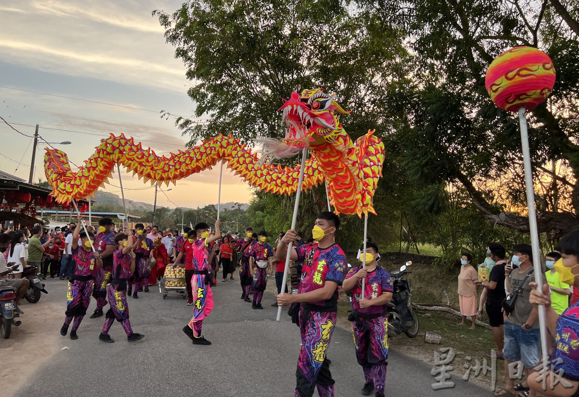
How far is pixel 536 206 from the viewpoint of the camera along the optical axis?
294 inches

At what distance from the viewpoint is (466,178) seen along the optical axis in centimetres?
815

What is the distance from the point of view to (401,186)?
38.3ft

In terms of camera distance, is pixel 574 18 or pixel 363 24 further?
pixel 363 24

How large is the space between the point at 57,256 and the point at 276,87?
9.37 m

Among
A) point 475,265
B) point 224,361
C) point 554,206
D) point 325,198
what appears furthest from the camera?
point 325,198

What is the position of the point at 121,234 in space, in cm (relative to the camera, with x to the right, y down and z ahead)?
(-308, 65, 710)

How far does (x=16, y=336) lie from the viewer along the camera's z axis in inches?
239

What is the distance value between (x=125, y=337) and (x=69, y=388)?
2024mm

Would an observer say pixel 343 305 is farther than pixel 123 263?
Yes

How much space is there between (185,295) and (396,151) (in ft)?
21.7

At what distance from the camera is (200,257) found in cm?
605

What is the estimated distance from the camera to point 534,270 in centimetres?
232

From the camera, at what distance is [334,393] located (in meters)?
4.09

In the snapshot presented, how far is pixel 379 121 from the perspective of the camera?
13.5 m

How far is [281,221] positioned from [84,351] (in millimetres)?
15878

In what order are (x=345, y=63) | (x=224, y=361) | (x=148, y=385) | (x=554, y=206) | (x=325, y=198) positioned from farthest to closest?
(x=325, y=198) > (x=345, y=63) > (x=554, y=206) > (x=224, y=361) > (x=148, y=385)

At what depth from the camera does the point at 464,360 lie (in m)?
5.45

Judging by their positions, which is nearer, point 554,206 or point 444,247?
point 554,206

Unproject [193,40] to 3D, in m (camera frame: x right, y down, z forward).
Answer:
(-3.18, -5.23, 12.84)

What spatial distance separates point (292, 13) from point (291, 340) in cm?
1054

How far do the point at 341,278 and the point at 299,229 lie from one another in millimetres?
13291

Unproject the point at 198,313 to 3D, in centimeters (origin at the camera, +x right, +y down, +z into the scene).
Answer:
(-137, 171, 579)
